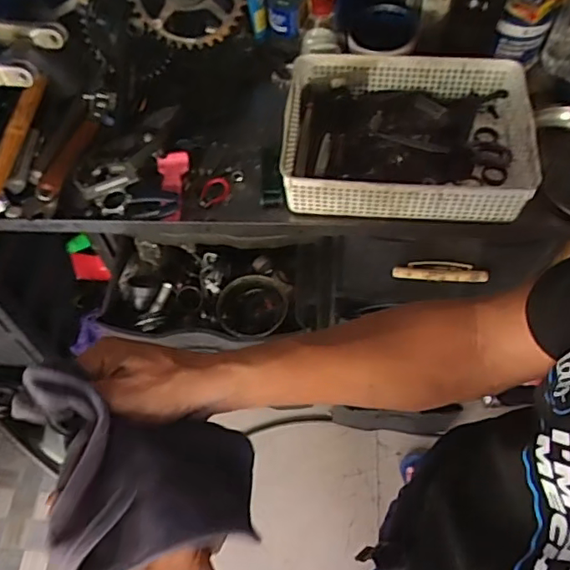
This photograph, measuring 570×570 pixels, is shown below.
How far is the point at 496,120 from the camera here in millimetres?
858

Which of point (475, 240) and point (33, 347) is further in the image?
point (33, 347)

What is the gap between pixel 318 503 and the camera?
1404 millimetres

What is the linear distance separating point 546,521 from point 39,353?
3.803ft

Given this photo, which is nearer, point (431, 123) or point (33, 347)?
point (431, 123)

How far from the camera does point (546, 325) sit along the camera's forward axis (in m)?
0.390

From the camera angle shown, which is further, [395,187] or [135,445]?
[395,187]

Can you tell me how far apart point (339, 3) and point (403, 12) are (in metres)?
0.103

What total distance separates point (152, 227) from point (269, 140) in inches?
8.95

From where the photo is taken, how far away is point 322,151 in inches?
32.63

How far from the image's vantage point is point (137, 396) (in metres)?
0.397

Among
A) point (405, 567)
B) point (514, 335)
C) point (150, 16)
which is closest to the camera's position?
point (514, 335)

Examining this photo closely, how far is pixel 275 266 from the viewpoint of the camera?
0.908 m

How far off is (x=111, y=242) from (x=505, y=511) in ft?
2.401

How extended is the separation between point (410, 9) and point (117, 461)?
80.6 centimetres

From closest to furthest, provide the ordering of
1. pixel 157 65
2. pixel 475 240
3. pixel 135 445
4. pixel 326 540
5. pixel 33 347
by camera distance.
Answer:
pixel 135 445, pixel 475 240, pixel 157 65, pixel 33 347, pixel 326 540

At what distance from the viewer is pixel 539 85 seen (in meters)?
0.887

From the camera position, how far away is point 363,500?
140.8cm

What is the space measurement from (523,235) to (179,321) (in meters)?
0.499

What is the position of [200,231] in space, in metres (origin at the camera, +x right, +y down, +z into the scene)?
(-0.119, -0.076, 0.799)

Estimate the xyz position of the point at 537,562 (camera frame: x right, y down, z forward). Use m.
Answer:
(0.128, 0.141, 0.289)

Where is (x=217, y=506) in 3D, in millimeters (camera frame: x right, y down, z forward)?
(-44, 146, 376)

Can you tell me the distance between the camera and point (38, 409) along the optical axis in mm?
366
